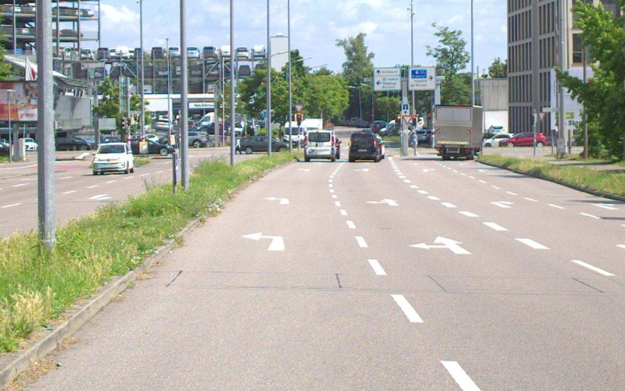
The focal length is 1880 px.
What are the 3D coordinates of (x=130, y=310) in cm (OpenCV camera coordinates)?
(-166, 104, 1716)

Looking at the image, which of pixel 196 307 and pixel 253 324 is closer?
pixel 253 324

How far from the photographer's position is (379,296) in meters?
19.4

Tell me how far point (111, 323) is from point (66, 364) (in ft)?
10.3

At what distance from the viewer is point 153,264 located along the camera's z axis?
21.8 metres

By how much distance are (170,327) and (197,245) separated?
493 inches

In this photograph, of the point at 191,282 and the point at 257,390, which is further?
the point at 191,282

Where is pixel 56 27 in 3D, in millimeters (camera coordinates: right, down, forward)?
(-2849, -1858, 20976)

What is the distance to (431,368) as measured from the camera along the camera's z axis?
42.9 feet

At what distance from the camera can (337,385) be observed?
12.1 metres

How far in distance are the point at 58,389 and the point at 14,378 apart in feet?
0.93

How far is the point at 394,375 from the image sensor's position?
12.6 m

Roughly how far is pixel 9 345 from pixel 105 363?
35.8 inches

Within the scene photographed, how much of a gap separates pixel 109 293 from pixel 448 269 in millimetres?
7284

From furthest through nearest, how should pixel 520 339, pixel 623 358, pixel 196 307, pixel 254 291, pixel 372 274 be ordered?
1. pixel 372 274
2. pixel 254 291
3. pixel 196 307
4. pixel 520 339
5. pixel 623 358

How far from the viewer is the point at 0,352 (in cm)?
1202

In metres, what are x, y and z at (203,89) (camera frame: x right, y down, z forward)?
(-2.77, -2.67, 47.83)

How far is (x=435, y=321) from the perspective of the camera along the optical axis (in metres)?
16.7

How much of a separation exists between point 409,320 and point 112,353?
388 cm

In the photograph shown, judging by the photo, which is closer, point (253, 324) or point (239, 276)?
point (253, 324)

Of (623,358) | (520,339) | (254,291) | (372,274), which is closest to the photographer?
(623,358)

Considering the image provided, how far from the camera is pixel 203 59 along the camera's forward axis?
47903 mm

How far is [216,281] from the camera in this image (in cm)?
2105
